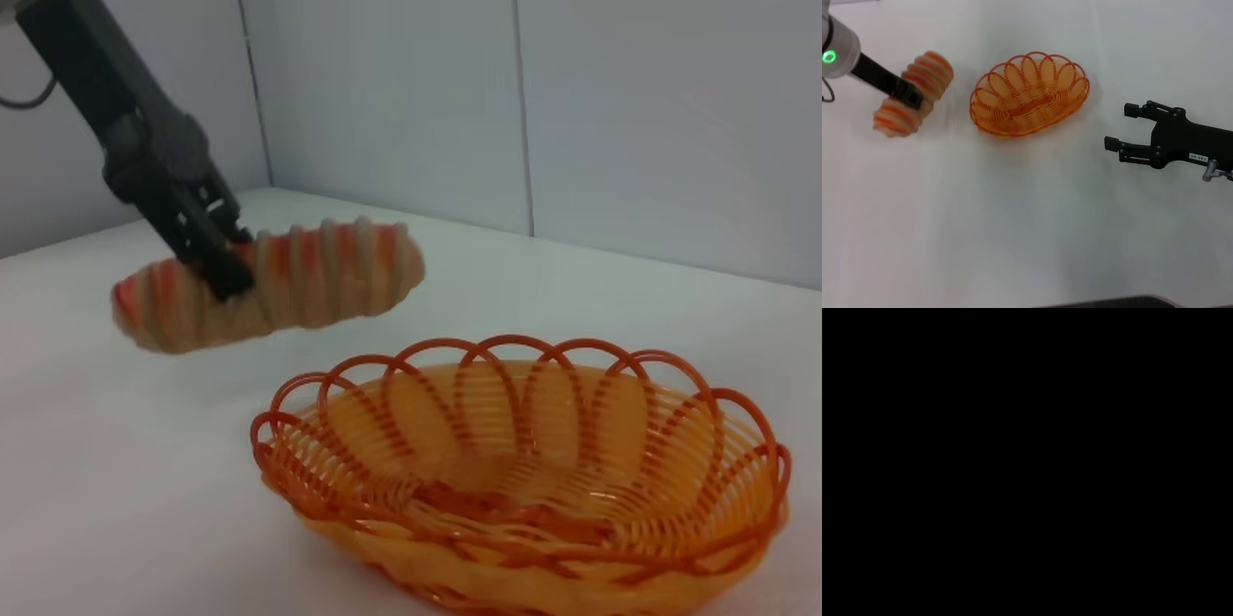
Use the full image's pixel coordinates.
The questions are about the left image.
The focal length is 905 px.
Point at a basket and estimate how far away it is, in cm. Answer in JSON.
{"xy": [527, 474], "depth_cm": 36.5}
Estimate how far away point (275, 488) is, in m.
0.307
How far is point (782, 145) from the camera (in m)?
0.512
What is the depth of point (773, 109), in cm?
51.0
